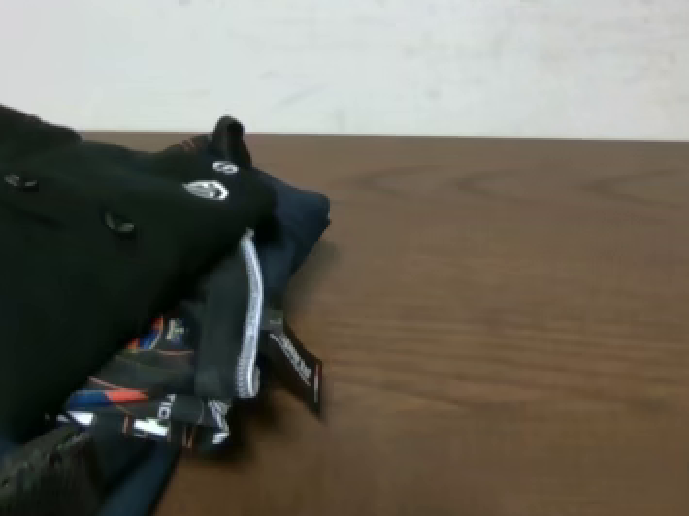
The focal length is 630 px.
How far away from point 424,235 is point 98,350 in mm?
264

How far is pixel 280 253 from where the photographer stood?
338mm

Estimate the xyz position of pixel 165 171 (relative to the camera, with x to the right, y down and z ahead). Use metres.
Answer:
(-0.085, -0.042, 0.311)

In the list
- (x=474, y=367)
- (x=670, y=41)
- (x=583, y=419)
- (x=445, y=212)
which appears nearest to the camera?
(x=583, y=419)

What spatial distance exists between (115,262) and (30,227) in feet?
0.111

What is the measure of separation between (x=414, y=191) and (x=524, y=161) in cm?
11.7

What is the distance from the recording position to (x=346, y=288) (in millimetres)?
408

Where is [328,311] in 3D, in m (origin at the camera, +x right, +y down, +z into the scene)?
(-0.009, 0.032, 0.388)

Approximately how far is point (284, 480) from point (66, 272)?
0.129 m

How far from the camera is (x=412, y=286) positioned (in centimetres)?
40.7

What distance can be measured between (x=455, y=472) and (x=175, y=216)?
0.169 metres

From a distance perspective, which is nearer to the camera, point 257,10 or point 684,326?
point 684,326

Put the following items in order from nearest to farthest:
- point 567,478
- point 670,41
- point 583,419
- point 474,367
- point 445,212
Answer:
point 567,478, point 583,419, point 474,367, point 445,212, point 670,41

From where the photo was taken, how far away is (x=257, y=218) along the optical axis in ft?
1.040

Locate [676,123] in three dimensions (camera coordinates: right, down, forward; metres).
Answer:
(0.318, -0.129, 0.573)

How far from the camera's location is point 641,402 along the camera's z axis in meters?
0.315

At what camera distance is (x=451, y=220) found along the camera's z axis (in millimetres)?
474

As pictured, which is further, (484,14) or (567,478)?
(484,14)

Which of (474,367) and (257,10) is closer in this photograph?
(474,367)

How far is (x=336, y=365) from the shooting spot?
1.144ft

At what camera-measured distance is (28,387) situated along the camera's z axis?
225 mm

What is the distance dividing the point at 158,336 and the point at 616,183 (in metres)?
0.406

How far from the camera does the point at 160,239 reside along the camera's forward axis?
267 mm
